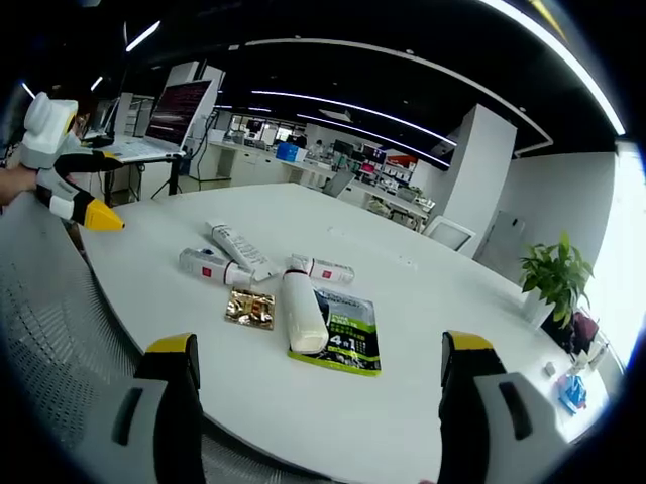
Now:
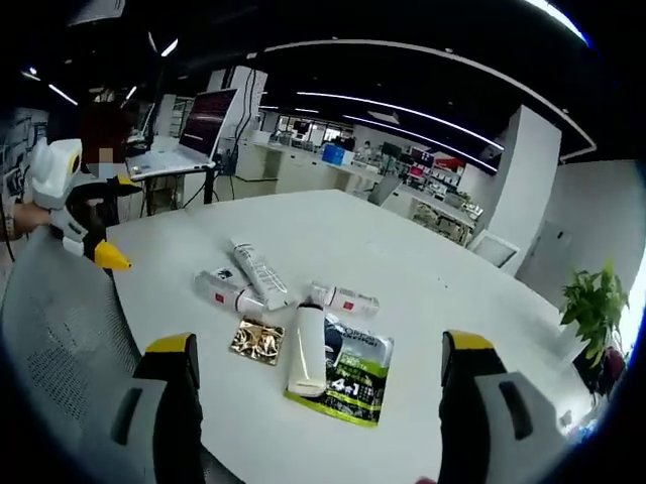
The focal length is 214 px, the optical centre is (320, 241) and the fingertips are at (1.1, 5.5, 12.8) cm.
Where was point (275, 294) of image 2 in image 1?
[259, 266]
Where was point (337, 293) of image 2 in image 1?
[315, 264]
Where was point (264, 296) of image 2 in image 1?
[250, 269]
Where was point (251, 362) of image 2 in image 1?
[248, 328]
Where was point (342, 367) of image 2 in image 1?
[335, 325]
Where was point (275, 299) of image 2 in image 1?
[260, 271]
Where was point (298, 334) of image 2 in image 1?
[291, 298]
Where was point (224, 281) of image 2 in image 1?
[209, 256]
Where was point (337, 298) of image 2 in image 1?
[316, 269]
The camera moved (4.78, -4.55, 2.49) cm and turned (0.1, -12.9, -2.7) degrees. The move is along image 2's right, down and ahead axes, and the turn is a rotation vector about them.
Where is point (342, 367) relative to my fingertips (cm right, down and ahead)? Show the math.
In image 1: (335, 325)
Lens distortion: too large to triangulate
Estimated depth ≈ 24.3 cm
Right of the camera ≈ 2.9 cm
Down from the camera ≈ 16.5 cm
Offset = (right, down, depth) - fingertips = (2.9, 16.5, 24.3) - (1.1, 5.5, 12.8) = (1.8, 11.0, 11.5) cm
Between the fingers? no
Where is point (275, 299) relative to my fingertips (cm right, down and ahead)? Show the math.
In image 1: (260, 271)
Lens distortion: small
With the camera's turn undone = (260, 271) rotated by (-0.1, 12.9, 2.7) degrees = (308, 269)
Disparity in x = 308 - 275 = 33 px
Pixels from centre = 308 - 320 = -12 px
Depth = (focal length × move right - pixels from centre × move ahead) / disparity = (214 × 4.78 - (-12) × 2.49) / 33 = (1022.92 - (-29.88)) / 33 = 1052.8 / 33 = 31.9 cm
Right of the camera ≈ -7.1 cm
Down from the camera ≈ 9.1 cm
Offset = (right, down, depth) - fingertips = (-7.1, 9.1, 31.9) - (1.1, 5.5, 12.8) = (-8.2, 3.6, 19.1) cm
Between the fingers? no
